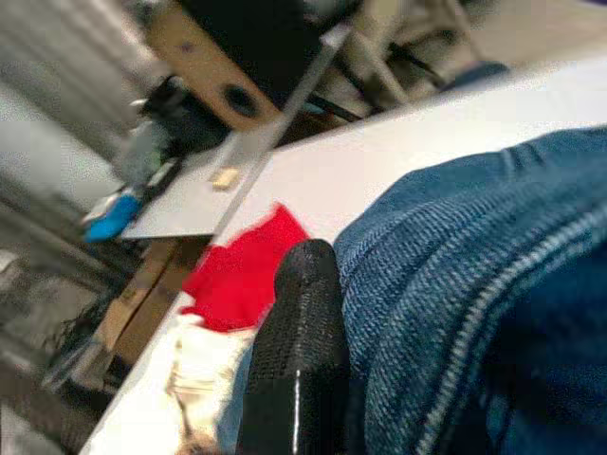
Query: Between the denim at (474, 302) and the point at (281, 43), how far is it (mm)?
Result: 929mm
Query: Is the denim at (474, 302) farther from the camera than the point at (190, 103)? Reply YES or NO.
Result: NO
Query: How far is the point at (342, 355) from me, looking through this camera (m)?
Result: 0.060m
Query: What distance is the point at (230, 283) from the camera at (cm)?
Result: 53.9cm
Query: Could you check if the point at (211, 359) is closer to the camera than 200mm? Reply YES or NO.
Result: NO
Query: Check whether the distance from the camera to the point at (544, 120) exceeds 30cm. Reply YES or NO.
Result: YES
